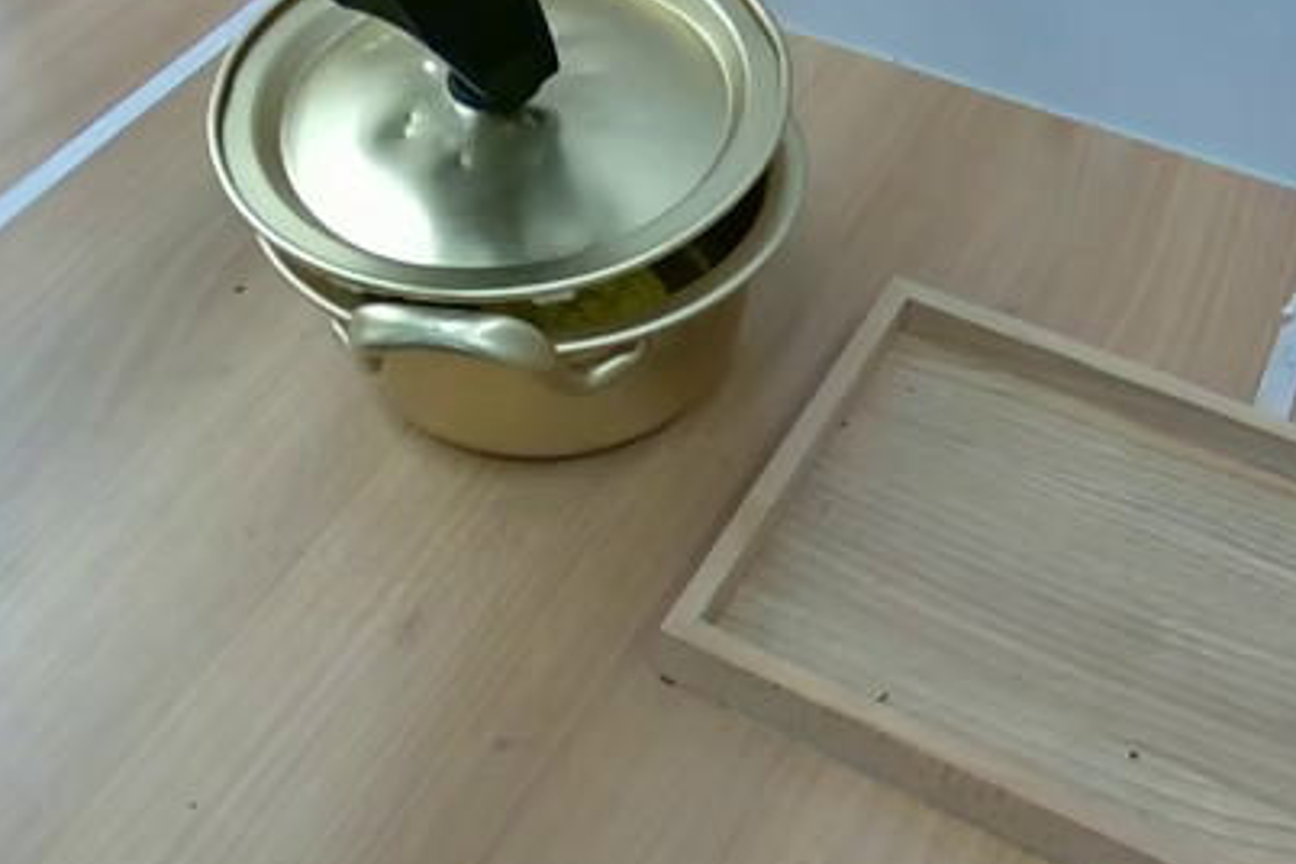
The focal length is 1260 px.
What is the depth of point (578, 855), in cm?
32.9
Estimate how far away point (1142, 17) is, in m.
0.466
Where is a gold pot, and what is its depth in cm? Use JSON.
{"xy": [507, 394], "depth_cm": 36.1}
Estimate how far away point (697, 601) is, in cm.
34.5
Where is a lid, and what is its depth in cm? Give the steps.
Position in the image: (407, 191)
Endpoints: (237, 202), (776, 33)
Size in pixels = √((776 - 237)² + (202 - 33)²) = 565 px
Actual size ≈ 16.4 cm
Depth = focal length · actual size / size in pixels = 1260 · 16.4 / 565 = 36.6 cm
